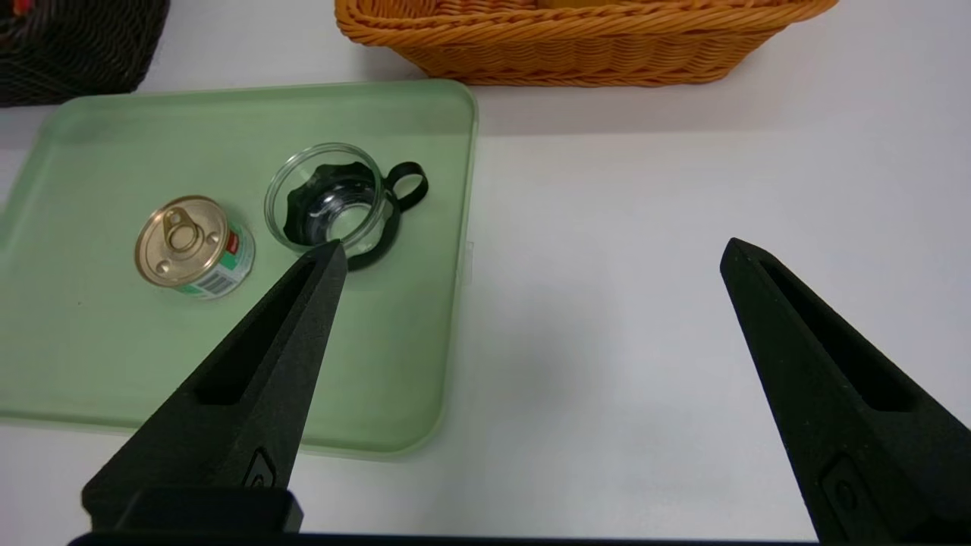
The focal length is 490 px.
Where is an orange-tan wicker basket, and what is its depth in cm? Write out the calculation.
Pixel: (483, 42)
Endpoints: (359, 43), (762, 43)
Size in the image = 762 - 359 = 403 px
True size: about 24.3 cm
Depth = focal length * true size / size in the image = 490 * 24.3 / 403 = 29.5 cm
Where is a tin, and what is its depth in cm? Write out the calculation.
Pixel: (193, 247)
Endpoints: (142, 228), (251, 264)
Size in the image = sqrt((251 - 142)^2 + (264 - 228)^2) = 115 px
True size: about 7.4 cm
Depth = focal length * true size / size in the image = 490 * 7.4 / 115 = 31.5 cm
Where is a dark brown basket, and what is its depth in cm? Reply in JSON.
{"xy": [79, 46], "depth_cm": 37.2}
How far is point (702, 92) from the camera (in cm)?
34.5
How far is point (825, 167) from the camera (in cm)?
31.1
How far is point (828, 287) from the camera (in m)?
0.284
